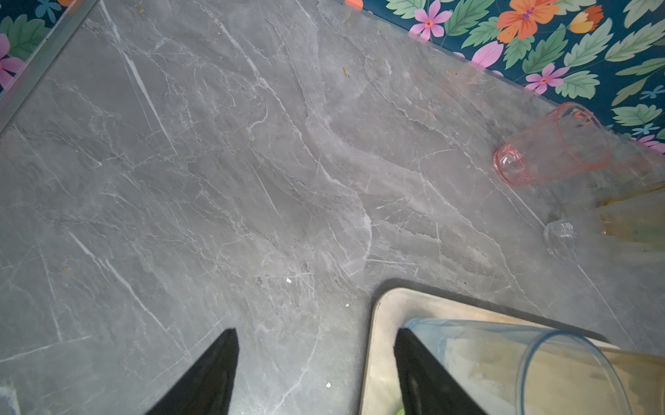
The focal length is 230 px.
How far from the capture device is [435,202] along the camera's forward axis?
1.048 ft

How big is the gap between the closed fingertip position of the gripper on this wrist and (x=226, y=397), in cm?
3.6

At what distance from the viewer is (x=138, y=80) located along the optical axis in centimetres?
26.6

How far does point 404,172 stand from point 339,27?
0.23m

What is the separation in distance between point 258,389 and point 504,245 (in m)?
0.36

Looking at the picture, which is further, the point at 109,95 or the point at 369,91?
the point at 369,91

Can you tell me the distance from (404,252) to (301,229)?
0.13 metres

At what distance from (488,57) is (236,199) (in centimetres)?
50.2

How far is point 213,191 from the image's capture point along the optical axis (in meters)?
0.26

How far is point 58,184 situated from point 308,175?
24.6cm

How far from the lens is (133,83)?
26.4 centimetres

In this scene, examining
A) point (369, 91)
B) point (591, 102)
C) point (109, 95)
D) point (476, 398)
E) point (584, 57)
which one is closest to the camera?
point (476, 398)

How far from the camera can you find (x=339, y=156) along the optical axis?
302 mm

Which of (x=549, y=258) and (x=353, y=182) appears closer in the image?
(x=353, y=182)

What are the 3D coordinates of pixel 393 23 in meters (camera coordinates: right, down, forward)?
(0.129, -0.302, 0.404)

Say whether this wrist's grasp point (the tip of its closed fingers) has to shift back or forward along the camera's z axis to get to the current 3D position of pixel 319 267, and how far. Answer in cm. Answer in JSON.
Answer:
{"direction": "forward", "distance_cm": 16.8}

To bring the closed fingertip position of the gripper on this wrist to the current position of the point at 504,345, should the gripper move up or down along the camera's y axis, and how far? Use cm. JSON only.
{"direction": "down", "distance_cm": 3.0}

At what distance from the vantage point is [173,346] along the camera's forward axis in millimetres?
214

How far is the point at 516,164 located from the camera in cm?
33.2

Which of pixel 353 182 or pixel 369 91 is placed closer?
pixel 353 182

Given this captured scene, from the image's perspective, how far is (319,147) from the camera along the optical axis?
299 mm

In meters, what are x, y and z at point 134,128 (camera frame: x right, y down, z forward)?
(-0.200, -0.082, 0.252)

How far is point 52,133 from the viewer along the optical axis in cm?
23.3

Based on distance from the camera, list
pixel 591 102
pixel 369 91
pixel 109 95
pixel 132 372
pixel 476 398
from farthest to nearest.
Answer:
pixel 591 102 > pixel 369 91 > pixel 109 95 > pixel 132 372 > pixel 476 398

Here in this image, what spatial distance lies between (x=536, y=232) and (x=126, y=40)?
1.961 ft

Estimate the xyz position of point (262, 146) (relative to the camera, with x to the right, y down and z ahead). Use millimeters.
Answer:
(-70, -71, 281)

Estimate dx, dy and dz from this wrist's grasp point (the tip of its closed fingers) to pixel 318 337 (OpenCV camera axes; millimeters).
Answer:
(0, 75, 150)
